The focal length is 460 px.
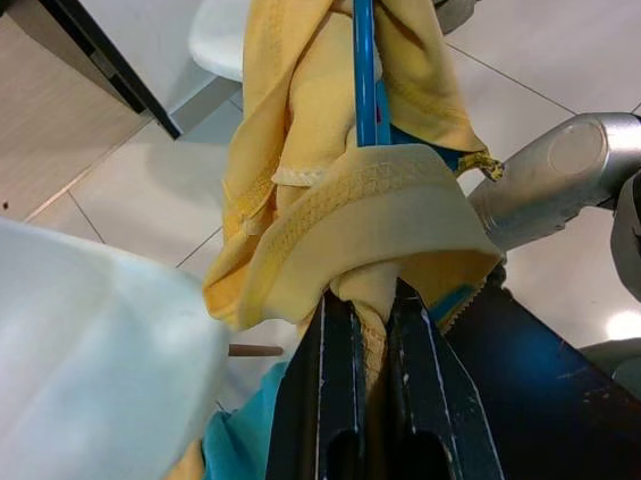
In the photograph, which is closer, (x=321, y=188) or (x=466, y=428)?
(x=466, y=428)

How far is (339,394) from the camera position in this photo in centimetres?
7.0

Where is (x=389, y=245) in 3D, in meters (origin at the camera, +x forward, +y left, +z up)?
(0.086, -0.013, -0.001)

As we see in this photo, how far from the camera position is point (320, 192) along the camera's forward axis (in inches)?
3.76

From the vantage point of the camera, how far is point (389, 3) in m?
0.143

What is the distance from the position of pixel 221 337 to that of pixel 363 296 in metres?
0.666

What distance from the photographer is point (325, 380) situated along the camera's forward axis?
0.234ft

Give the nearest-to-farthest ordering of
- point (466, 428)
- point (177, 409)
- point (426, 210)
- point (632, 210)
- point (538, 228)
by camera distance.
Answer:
point (466, 428) < point (426, 210) < point (632, 210) < point (538, 228) < point (177, 409)

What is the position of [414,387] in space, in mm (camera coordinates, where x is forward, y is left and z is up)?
(70, -14, -22)

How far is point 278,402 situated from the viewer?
73 mm

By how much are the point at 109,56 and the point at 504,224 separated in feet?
3.324

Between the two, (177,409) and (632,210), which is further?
(177,409)

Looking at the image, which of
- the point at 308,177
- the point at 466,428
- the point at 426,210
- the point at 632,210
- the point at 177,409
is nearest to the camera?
the point at 466,428

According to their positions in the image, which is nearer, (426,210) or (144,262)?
(426,210)

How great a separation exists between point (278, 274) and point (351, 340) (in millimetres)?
32

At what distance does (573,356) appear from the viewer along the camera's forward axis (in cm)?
30.5

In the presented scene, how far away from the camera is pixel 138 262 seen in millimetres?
772

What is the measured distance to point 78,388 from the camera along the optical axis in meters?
0.718

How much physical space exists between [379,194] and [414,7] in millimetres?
85

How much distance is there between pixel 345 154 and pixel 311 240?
2.0cm

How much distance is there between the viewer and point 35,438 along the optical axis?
69.2 cm

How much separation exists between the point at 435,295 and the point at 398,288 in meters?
0.019

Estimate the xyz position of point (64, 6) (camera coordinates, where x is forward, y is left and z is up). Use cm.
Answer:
(95.9, 53.5, 48.8)
